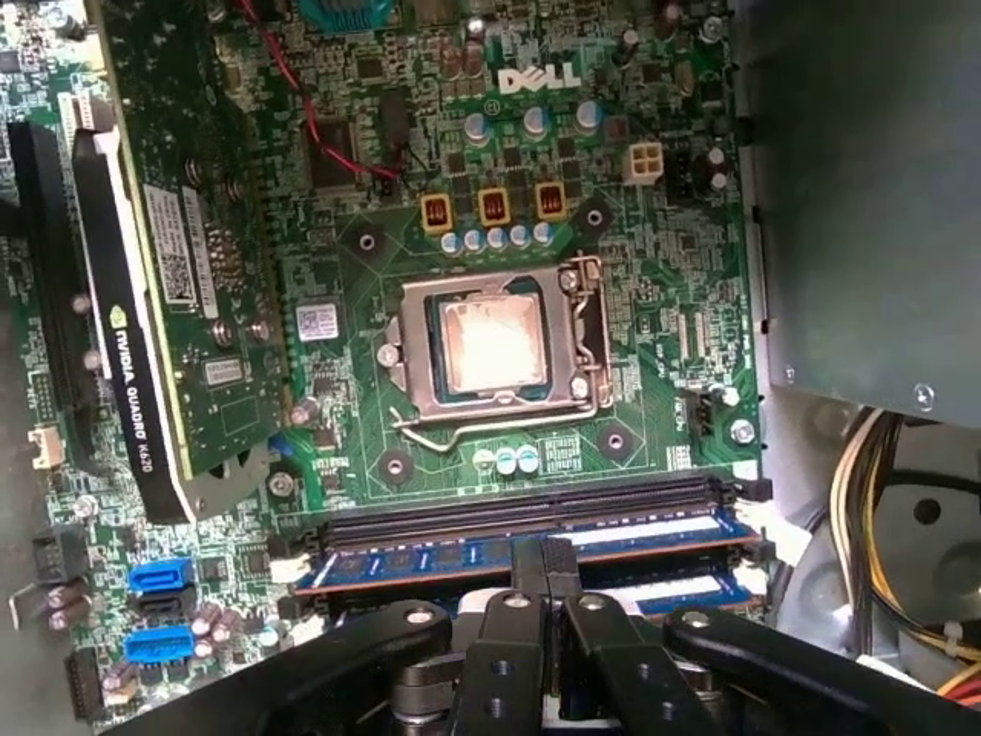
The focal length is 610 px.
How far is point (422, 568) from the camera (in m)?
0.188
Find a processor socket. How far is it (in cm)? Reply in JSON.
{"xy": [509, 344], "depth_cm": 19.8}
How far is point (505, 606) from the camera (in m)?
0.117
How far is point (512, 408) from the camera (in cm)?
20.0
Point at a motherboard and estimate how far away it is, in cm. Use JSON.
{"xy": [403, 253], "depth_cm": 19.9}
